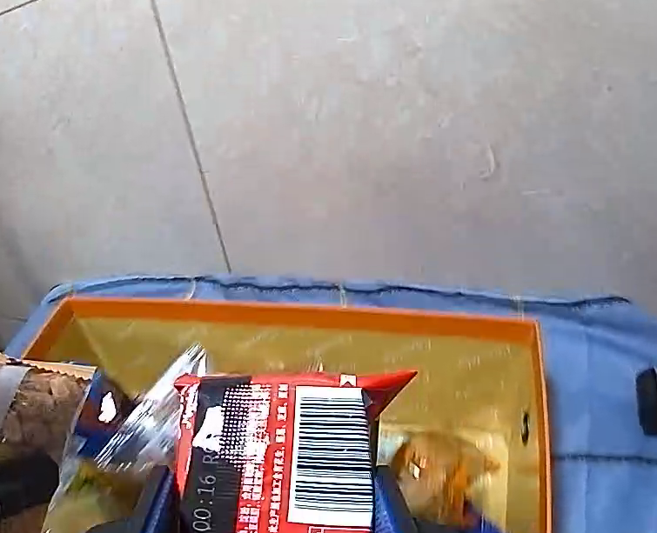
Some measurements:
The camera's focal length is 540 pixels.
The estimated depth of the surface at (542, 512) from the camera is 8.4 inches.
The estimated depth of the surface at (390, 177) from the camera is 15.7 inches.
The estimated depth of the surface at (567, 55) from the camera is 11.9 inches.
The estimated depth of the surface at (324, 316) from the camera is 13.1 inches.
The estimated depth of the surface at (448, 484) from the camera is 10.0 inches.
The estimated depth of the surface at (46, 138) from the camera is 17.8 inches.
